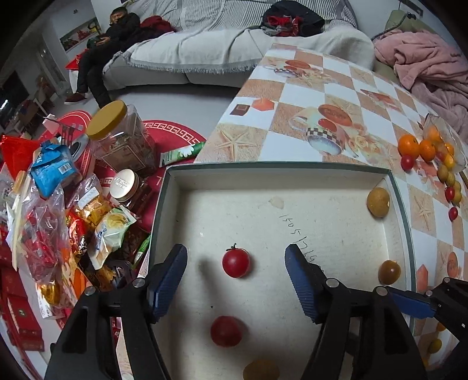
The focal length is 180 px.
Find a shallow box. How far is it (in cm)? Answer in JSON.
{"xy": [307, 169], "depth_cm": 13.6}
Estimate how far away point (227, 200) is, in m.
0.16
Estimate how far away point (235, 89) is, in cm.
109.1
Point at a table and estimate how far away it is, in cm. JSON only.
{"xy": [322, 88], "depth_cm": 23.5}
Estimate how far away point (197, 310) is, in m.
0.12
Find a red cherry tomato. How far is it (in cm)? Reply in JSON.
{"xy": [235, 264], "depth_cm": 11.8}
